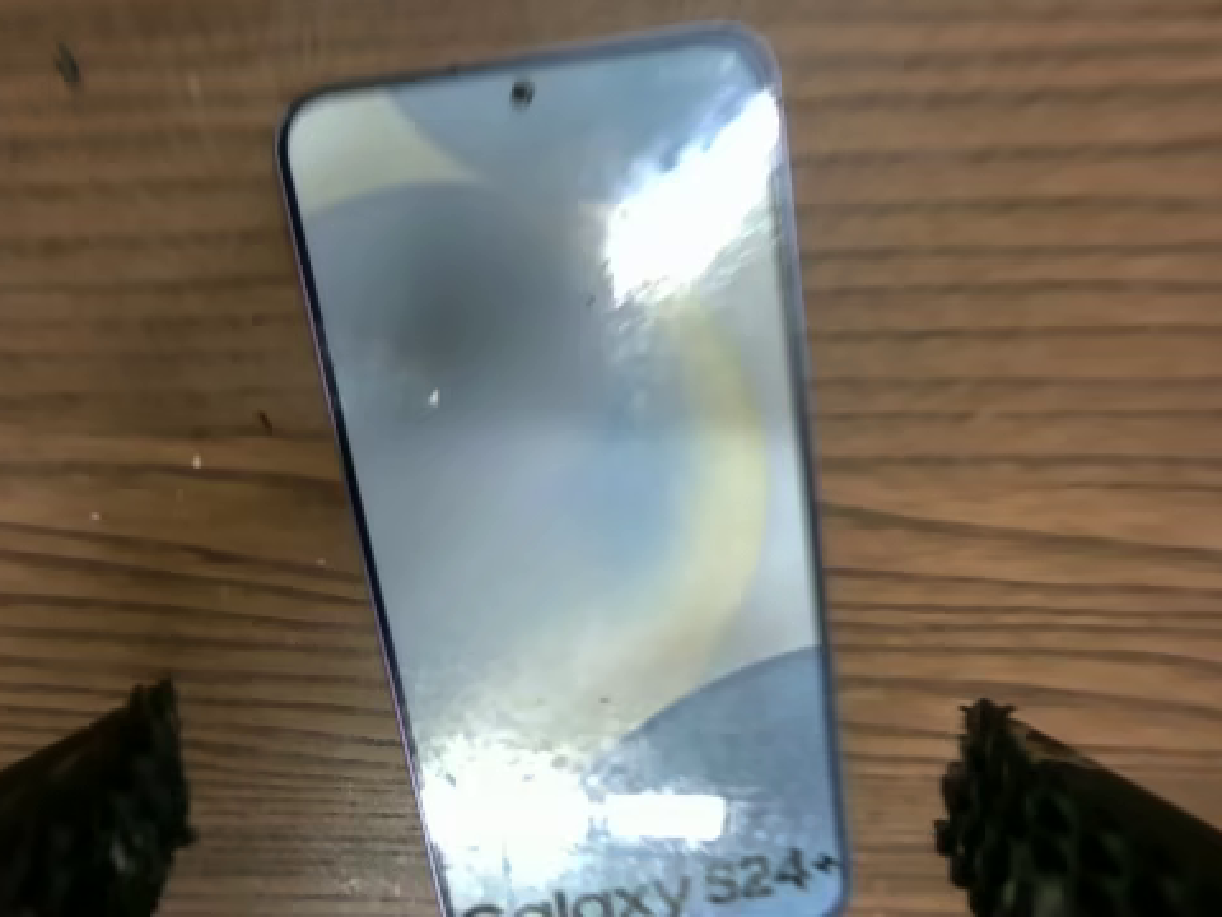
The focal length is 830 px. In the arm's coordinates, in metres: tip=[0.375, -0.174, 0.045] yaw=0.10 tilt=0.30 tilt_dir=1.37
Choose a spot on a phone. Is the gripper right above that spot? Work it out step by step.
Phone: at (579, 485)
Going straight down, the gripper lands at: (549, 615)
Gap right in the image ~ 0.005 m
Gap up in the image ~ 0.022 m
Image right, in the arm's axes = (cos(yaw), sin(yaw)) = (cos(0.10), sin(0.10)) = (0.995, 0.100)
Image up, in the arm's axes = (-sin(yaw), cos(yaw)) = (-0.100, 0.995)
Move = gap right * image right + gap up * image up = 0.005 * (0.995, 0.100) + 0.022 * (-0.100, 0.995) = (0.003, 0.022) m
New position = tip + move = (0.375, -0.174) + (0.003, 0.022) = (0.378, -0.152) m
Distance to move = sqrt(0.003**2 + 0.022**2) = 0.022 m
Lined up (within 0.02 m)? 0.022 >= 0.02, so no
